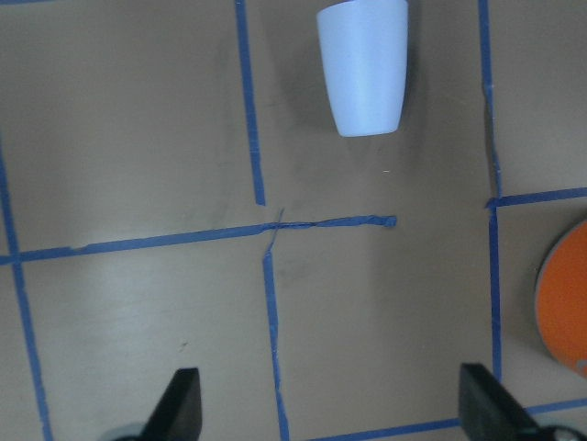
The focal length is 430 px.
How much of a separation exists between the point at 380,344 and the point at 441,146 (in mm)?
218

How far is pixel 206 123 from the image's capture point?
41.6 centimetres

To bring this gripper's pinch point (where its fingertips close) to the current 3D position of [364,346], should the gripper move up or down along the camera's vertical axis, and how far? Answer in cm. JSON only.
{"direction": "down", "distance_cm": 7.8}

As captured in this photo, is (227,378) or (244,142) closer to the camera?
(244,142)

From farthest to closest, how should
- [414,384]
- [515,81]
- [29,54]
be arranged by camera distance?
[414,384] > [515,81] > [29,54]

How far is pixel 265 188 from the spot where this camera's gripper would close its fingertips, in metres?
0.287

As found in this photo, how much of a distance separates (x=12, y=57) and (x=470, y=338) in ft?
1.770

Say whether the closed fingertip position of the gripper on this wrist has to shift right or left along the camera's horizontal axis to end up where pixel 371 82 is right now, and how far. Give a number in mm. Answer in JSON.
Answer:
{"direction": "right", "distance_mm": 52}

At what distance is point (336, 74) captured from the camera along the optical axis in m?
0.367

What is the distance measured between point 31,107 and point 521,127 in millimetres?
483

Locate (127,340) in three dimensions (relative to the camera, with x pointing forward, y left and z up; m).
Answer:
(0.440, 0.173, -0.123)

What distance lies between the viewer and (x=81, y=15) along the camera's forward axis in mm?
395

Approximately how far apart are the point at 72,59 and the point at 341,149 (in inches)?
10.60

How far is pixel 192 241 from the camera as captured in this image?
43.1 cm

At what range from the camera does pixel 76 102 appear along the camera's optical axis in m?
0.404

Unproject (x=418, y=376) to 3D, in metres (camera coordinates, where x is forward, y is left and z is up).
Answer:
(0.467, -0.135, -0.170)

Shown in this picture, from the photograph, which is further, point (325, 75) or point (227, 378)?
point (227, 378)

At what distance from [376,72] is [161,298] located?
0.299 meters

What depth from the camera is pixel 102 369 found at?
1.450 feet

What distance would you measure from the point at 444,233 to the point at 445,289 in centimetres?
6.1

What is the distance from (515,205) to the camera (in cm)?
44.9

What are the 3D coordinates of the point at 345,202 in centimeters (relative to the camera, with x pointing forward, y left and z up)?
(43.7, -5.1, 1.8)

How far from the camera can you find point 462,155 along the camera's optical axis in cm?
43.8

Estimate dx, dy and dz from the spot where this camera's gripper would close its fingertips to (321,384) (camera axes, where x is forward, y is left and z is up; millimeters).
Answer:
(301, -16, -119)

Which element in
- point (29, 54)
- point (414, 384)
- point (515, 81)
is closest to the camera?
point (29, 54)

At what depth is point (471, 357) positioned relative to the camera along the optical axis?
468 millimetres
